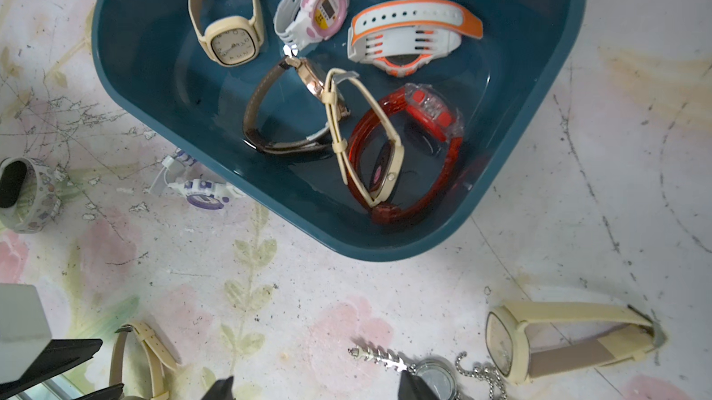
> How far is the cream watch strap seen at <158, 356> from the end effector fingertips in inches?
7.7in
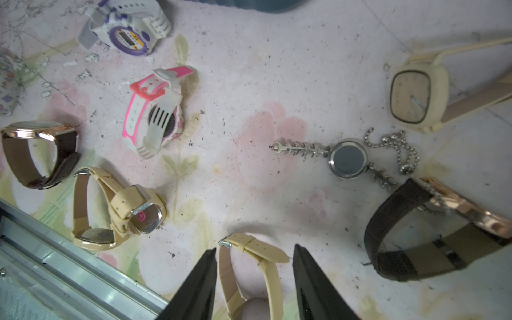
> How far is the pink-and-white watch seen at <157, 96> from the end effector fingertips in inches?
4.7in
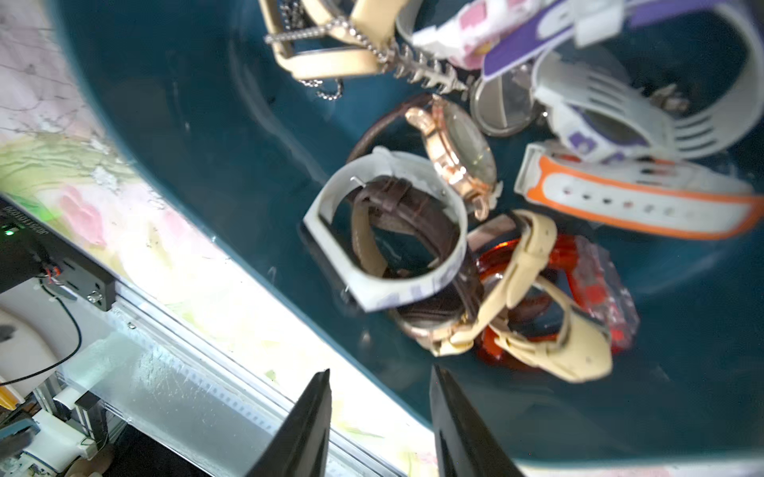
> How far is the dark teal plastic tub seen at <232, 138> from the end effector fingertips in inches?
4.8in
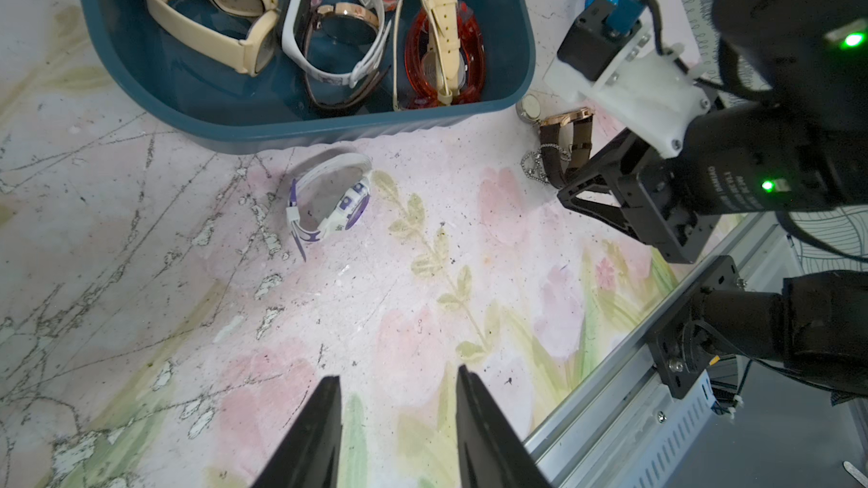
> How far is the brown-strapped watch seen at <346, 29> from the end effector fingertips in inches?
8.7in
